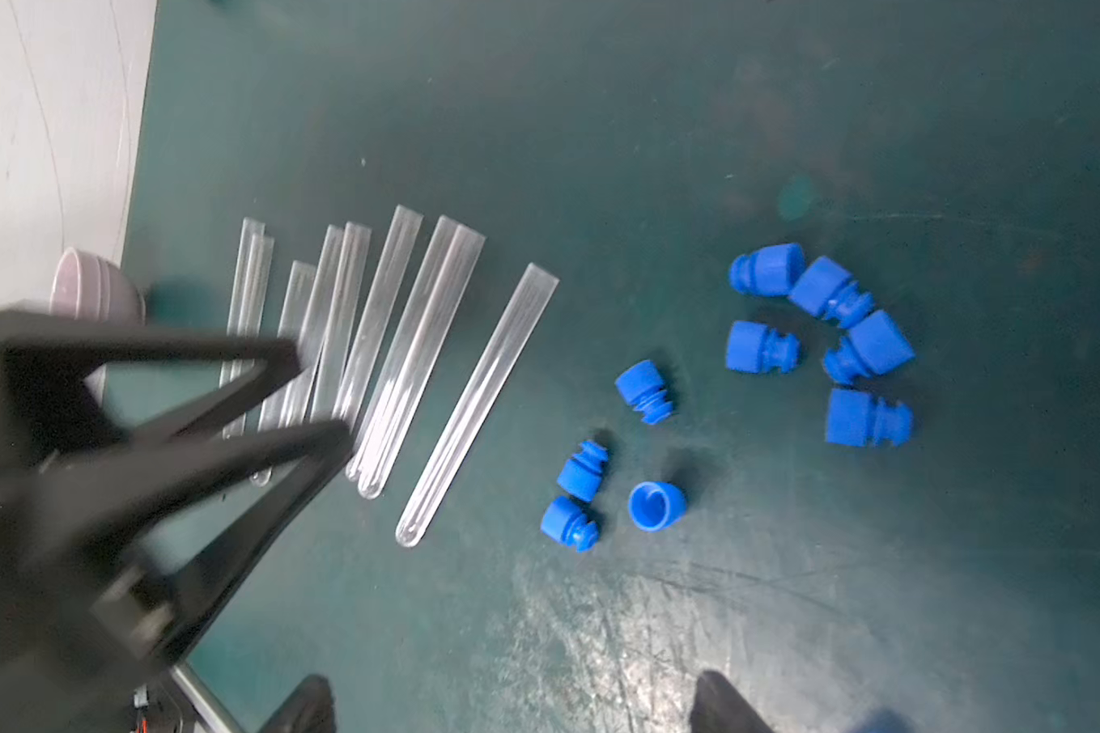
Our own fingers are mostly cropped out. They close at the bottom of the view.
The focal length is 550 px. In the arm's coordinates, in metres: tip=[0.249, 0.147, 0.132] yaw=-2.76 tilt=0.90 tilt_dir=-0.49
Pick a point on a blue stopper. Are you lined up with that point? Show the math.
Blue stopper: pixel (762, 351)
Spot straight below the gripper: (731, 608)
Offset right in the image ≈ 0.018 m
Offset up in the image ≈ 0.081 m
Image right, in the arm's axes = (cos(yaw), sin(yaw)) = (cos(-2.76), sin(-2.76)) = (-0.928, -0.372)
Image up, in the arm's axes = (-sin(yaw), cos(yaw)) = (0.372, -0.928)
Move = offset right * image right + offset up * image up = 0.018 * (-0.928, -0.372) + 0.081 * (0.372, -0.928) = (0.013, -0.082) m
Target = tip + move = (0.249, 0.147) + (0.013, -0.082) = (0.262, 0.065) m
Distance to move = sqrt(0.013^2 + (-0.082)^2) = 0.083 m
Lined up (within 0.02 m)? 0.083 >= 0.02, so no
